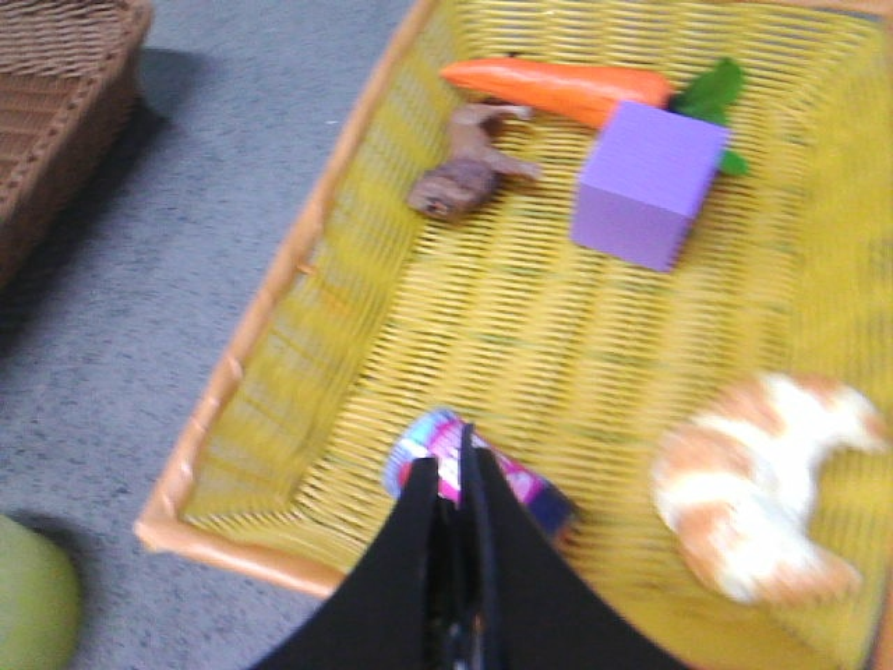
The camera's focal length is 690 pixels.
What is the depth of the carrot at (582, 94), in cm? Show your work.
Actual size ≈ 12.9 cm
Endpoints: (454, 84), (665, 102)
Size in pixels = sqrt((665 - 454)^2 + (102 - 84)^2) = 212 px
Distance = focal length * actual size / size in pixels = 690 * 12.9 / 212 = 42.0 cm
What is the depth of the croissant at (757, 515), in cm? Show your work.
Actual size ≈ 9.3 cm
Endpoints: (740, 602), (786, 376)
Size in pixels = sqrt((786 - 740)^2 + (602 - 376)^2) = 231 px
Distance = focal length * actual size / size in pixels = 690 * 9.3 / 231 = 27.8 cm
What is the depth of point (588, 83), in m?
0.414
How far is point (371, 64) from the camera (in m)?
0.536
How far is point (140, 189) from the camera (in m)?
0.479
